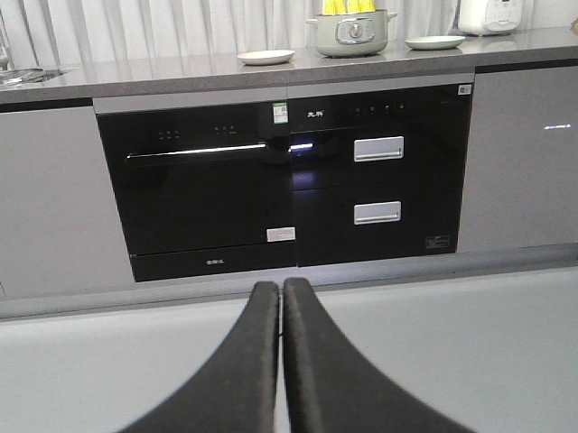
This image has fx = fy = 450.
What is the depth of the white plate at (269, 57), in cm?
145.0
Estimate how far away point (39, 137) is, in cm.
136.7
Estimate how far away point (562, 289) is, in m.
1.56
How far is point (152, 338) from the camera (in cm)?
148.2
